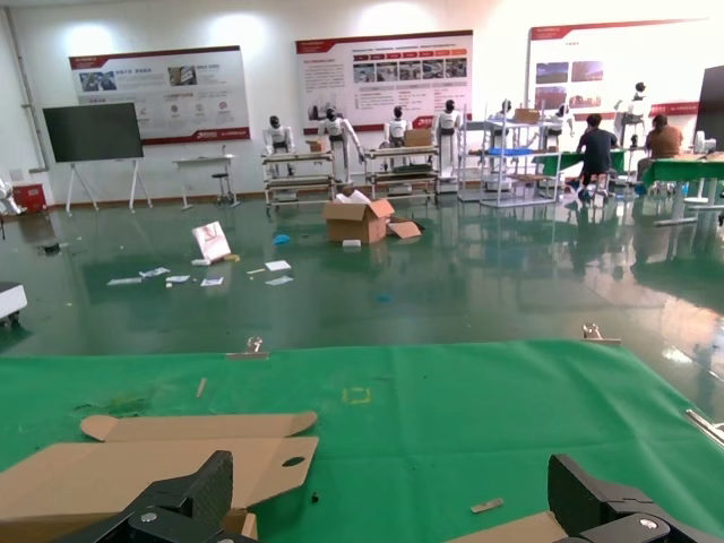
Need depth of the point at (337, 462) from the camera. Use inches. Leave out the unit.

19.7

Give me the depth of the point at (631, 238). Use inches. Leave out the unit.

184.0

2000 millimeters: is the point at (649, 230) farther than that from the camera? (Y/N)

Y.

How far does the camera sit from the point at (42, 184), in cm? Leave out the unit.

690.0

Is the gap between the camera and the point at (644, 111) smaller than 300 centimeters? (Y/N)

N.

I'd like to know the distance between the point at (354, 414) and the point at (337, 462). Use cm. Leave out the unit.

9.2

